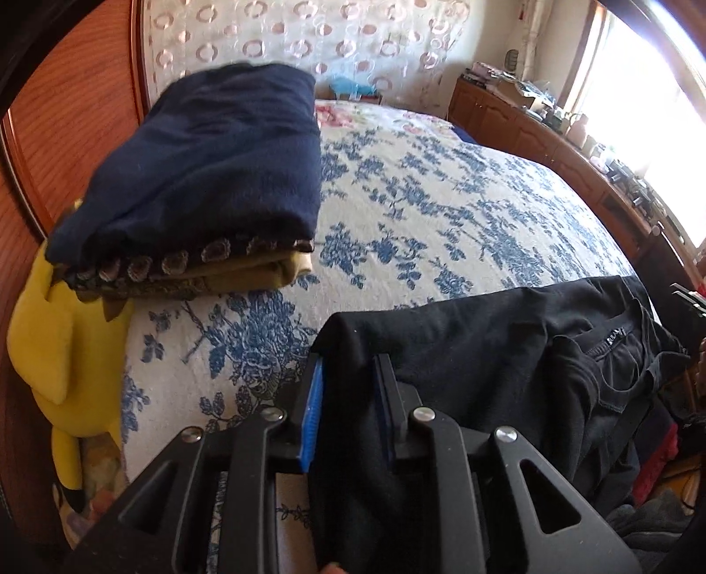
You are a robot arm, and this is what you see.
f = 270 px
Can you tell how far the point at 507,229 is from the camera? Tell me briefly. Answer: Around 25.0 centimeters.
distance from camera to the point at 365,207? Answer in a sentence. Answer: The camera is 22.7 centimeters from the point at 365,207.
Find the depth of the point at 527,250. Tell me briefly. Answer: About 23.7 centimeters.
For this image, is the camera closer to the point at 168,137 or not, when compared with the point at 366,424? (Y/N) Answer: N
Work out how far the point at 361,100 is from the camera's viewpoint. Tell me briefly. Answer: 149.3 centimeters or so.
